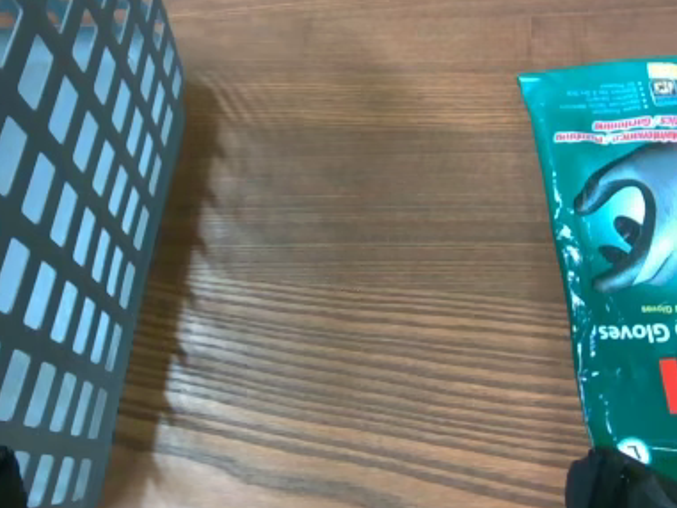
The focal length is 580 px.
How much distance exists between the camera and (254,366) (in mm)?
355

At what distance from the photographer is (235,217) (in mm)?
397

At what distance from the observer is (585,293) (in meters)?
0.339

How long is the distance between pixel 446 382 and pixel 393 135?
17.5cm

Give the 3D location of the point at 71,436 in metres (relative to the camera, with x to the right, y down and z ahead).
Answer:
(-0.132, 0.090, 0.275)

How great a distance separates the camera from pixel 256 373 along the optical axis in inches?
13.93

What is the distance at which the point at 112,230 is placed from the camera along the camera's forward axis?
0.997 ft

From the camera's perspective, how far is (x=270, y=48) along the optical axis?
0.455m

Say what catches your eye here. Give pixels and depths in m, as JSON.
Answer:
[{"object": "glove packet", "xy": [676, 290], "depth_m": 0.333}]

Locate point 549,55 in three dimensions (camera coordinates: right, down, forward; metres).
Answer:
(0.151, -0.142, 0.426)

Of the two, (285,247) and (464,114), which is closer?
(285,247)

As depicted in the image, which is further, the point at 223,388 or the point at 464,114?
the point at 464,114

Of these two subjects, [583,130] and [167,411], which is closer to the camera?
[167,411]

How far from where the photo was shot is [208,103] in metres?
0.439

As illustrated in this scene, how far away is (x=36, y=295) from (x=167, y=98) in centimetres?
18.2

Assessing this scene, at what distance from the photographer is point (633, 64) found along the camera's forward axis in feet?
1.292

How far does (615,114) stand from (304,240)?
21.5 centimetres

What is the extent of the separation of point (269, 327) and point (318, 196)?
0.098m
